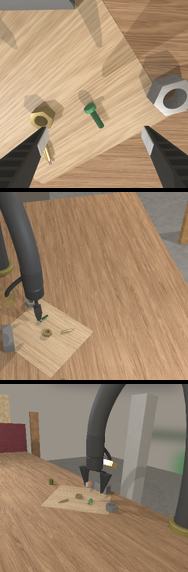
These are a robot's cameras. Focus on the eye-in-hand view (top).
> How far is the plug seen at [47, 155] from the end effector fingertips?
approximately 12.1 centimetres
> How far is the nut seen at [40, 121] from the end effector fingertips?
approximately 9.0 centimetres
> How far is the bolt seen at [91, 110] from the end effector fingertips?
approximately 4.0 centimetres
